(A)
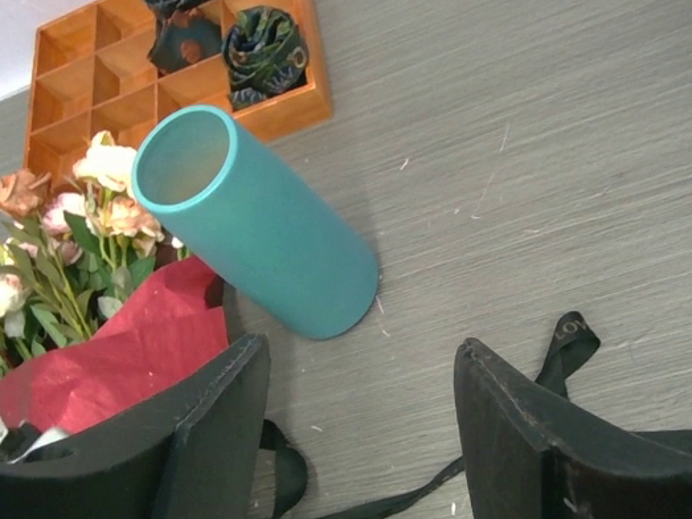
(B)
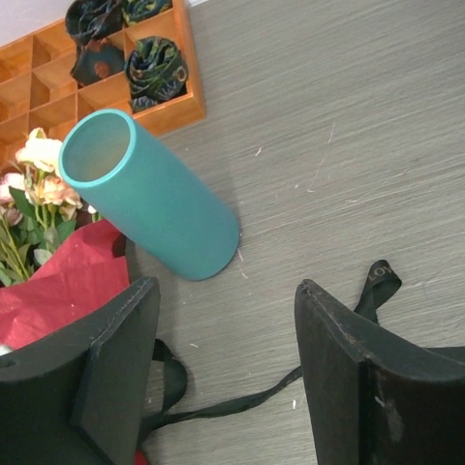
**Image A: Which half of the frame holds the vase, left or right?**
Left.

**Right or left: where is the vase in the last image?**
Left.

